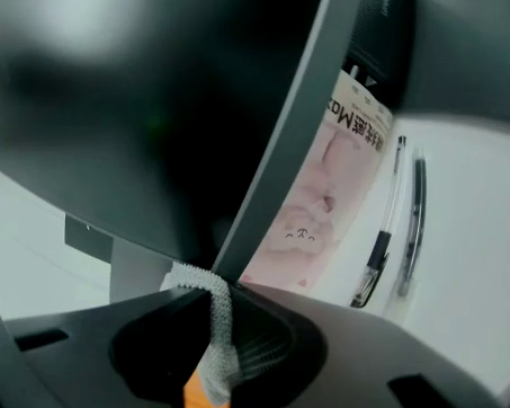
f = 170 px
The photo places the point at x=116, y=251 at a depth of 0.20 m.
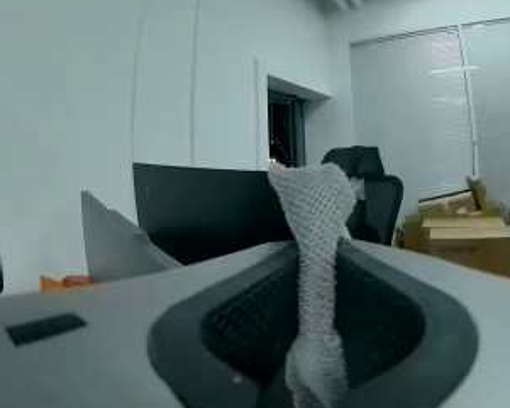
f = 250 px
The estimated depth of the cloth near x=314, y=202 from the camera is 0.10 m.
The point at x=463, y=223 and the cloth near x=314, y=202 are 2.27 m apart.
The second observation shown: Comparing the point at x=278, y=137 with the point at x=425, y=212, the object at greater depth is the point at x=278, y=137.
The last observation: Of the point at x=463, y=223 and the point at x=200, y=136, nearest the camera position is the point at x=200, y=136.
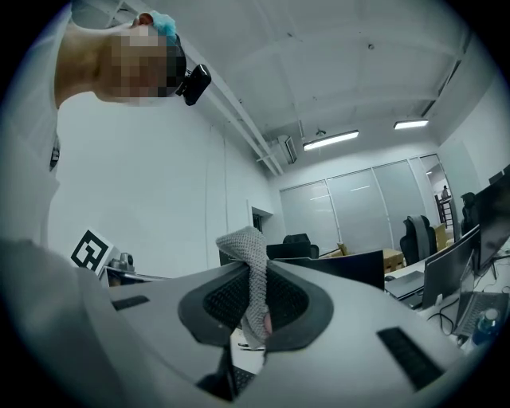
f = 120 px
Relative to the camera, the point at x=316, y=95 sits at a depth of 1.78 m.
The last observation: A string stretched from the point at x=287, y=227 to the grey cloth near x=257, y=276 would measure 2.89 m.
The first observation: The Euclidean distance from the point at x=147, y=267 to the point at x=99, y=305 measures 0.52 m.
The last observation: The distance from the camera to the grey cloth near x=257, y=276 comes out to 0.09 m.
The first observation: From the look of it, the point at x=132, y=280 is 0.21 m from the camera.
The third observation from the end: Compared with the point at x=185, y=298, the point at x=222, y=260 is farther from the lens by 0.02 m.
